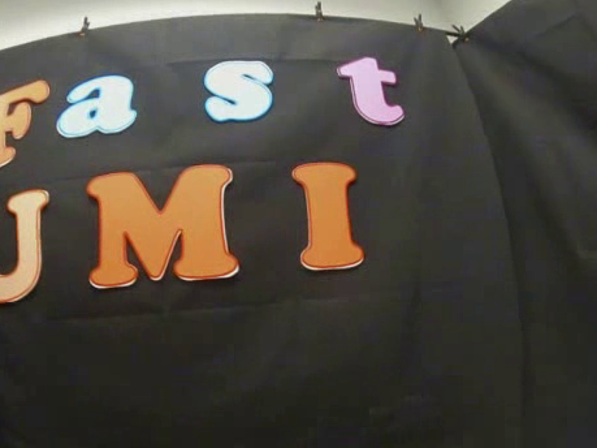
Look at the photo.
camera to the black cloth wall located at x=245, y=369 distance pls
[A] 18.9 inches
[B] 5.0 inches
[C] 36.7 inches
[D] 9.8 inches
C
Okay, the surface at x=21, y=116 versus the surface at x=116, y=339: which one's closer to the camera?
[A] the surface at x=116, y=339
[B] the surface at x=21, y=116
A
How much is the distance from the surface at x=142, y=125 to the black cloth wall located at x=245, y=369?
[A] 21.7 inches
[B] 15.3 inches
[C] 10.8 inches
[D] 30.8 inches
D
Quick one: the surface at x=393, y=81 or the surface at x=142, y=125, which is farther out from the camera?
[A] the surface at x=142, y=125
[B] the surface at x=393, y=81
B
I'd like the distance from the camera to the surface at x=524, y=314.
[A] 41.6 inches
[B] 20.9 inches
A
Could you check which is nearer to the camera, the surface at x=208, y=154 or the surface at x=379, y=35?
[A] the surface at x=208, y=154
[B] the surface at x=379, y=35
A
